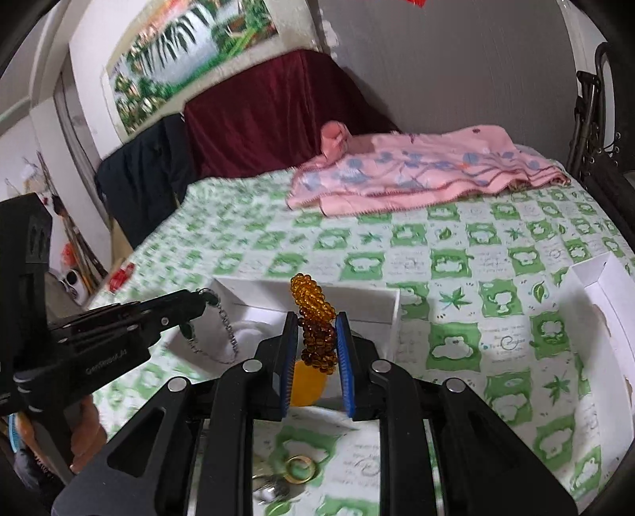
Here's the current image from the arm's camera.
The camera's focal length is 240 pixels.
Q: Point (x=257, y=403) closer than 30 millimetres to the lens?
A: no
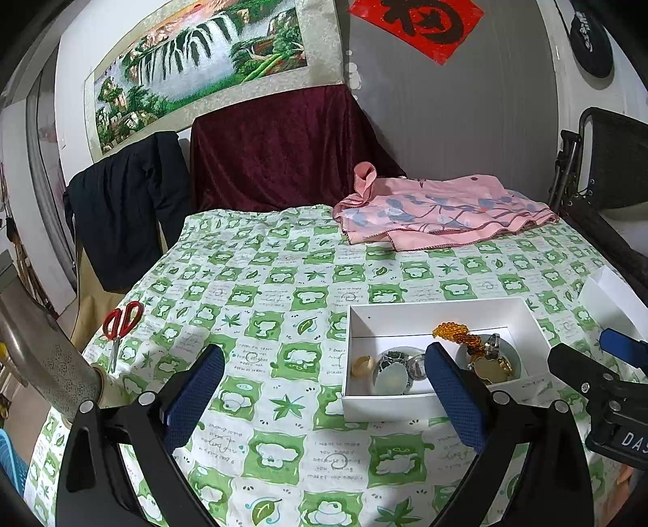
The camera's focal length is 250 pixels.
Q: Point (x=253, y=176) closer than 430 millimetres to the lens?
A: no
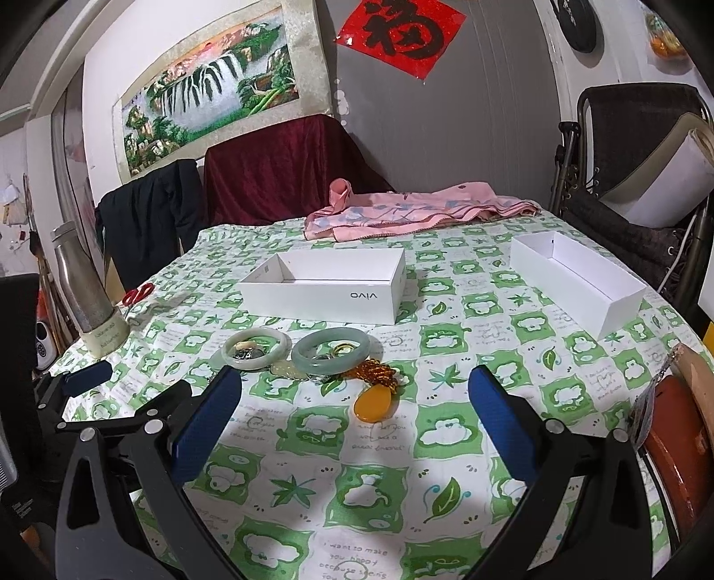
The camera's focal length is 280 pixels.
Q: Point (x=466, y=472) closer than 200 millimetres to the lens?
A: yes
